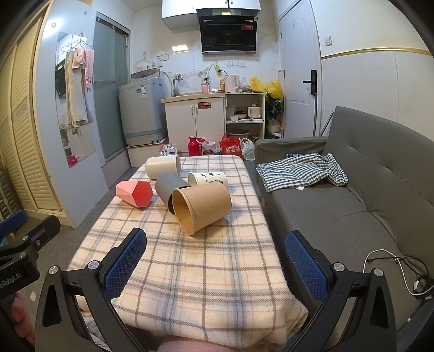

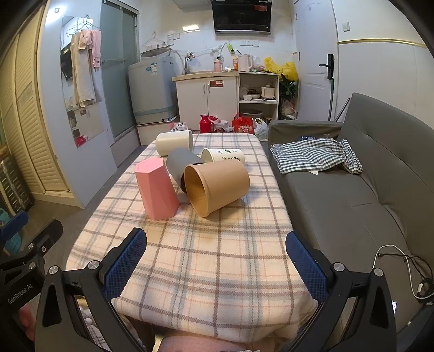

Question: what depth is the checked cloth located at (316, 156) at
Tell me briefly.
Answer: About 78.2cm.

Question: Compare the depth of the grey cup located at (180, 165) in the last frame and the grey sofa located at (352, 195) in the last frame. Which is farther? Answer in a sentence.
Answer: The grey sofa, it's more distant.

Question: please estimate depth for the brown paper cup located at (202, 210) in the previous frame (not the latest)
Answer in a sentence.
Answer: I'd estimate 27.6cm.

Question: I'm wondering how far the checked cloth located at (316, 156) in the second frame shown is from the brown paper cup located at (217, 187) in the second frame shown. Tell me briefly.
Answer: Best guess: 77.0cm.

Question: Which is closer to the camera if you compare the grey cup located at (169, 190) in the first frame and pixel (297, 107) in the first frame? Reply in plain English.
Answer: The grey cup located at (169, 190) in the first frame, I think.

